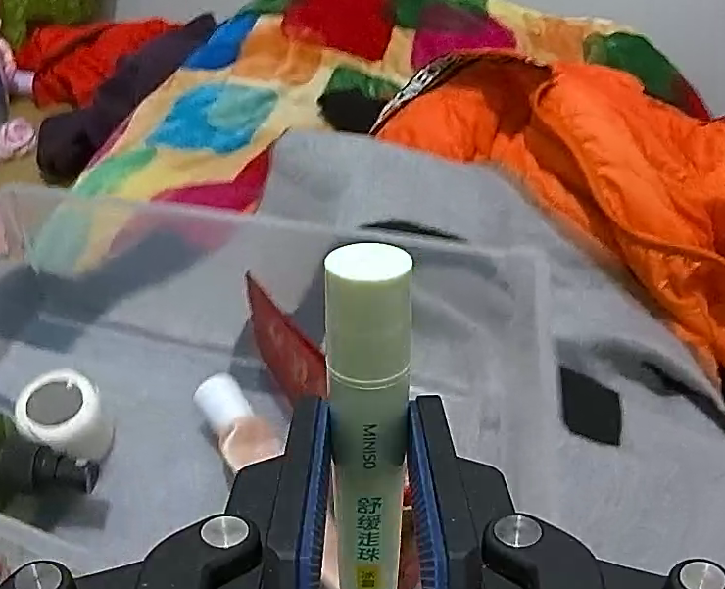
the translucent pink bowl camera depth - no translucent pink bowl in view
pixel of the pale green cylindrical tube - (x=367, y=430)
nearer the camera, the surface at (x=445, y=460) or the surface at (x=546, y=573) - the surface at (x=546, y=573)
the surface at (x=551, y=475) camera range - 15.7 cm
